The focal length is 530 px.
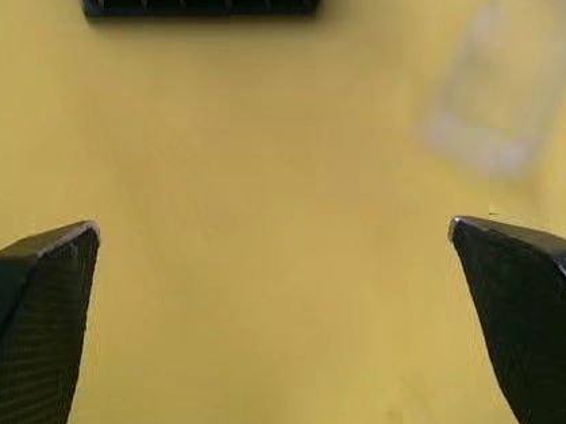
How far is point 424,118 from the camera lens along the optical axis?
0.20m

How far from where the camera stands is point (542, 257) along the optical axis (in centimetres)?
7.8

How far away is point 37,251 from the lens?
7.4 centimetres

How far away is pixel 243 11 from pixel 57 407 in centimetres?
16.9

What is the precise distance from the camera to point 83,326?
91mm

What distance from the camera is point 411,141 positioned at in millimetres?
197

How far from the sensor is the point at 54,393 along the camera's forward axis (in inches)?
2.92

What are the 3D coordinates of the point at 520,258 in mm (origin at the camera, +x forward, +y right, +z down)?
(84, 35, 7)

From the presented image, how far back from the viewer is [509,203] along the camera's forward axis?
7.59 inches

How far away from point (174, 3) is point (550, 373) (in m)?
0.18

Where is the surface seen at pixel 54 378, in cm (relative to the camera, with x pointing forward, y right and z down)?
(7.4, -3.3, 2.4)

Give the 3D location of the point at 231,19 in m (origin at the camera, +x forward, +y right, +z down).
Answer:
(0.208, -0.021, -0.077)

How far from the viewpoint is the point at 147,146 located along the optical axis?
0.19 meters

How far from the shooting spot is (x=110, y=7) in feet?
0.64

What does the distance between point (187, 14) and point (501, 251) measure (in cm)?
15.8
